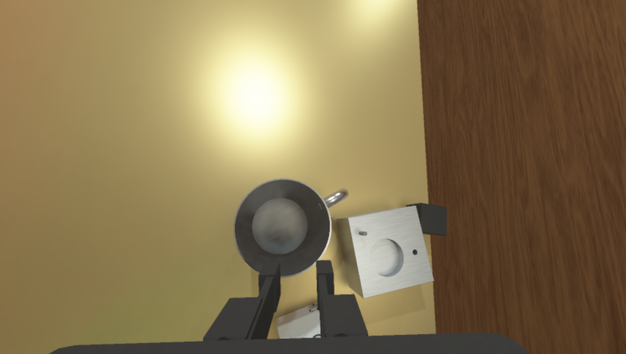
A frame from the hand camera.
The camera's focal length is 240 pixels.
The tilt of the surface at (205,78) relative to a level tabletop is 0 deg.
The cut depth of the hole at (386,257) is 1.0 cm.
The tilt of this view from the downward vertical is 15 deg.
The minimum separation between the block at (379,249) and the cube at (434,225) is 0.6 cm.
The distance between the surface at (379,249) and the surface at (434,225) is 7.5 cm.
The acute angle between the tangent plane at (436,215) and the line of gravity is 90 deg.
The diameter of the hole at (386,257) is 3.8 cm.
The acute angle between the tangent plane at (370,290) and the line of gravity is 90 deg.
